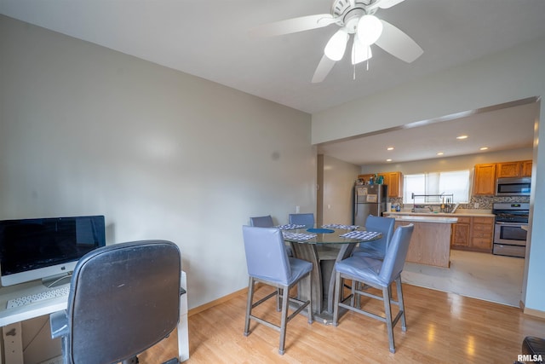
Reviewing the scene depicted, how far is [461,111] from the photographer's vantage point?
223 cm

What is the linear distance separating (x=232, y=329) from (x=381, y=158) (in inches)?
221

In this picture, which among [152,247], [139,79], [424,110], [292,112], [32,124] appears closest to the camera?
[152,247]

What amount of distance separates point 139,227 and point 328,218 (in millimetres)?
4667

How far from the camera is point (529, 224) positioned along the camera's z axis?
2156 mm

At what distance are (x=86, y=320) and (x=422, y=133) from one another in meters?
4.56

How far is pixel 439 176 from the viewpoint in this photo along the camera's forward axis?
18.8 feet

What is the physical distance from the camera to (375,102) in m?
2.85

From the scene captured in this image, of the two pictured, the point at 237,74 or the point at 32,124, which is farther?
the point at 237,74

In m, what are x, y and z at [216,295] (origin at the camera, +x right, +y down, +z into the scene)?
(-0.67, 1.35, 2.49)

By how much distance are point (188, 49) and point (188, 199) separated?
1.49 m

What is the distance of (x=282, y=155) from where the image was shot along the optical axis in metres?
3.26

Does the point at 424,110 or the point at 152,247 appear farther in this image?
the point at 424,110

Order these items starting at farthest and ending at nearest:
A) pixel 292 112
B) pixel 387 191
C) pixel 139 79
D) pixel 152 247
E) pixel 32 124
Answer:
pixel 387 191 > pixel 292 112 > pixel 139 79 > pixel 32 124 > pixel 152 247

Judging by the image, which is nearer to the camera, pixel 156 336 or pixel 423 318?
pixel 156 336

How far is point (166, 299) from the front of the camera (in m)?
1.15

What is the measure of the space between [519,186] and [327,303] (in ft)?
17.5

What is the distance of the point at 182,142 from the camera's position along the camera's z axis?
7.48 feet

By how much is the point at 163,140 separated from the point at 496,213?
6.80m

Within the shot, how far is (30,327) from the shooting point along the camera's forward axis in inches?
60.0

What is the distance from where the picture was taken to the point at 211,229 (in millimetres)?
2471

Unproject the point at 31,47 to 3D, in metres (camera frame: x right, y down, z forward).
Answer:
(-1.82, -1.02, 1.58)

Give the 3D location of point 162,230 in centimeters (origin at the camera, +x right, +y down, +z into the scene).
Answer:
(-112, 49, 212)
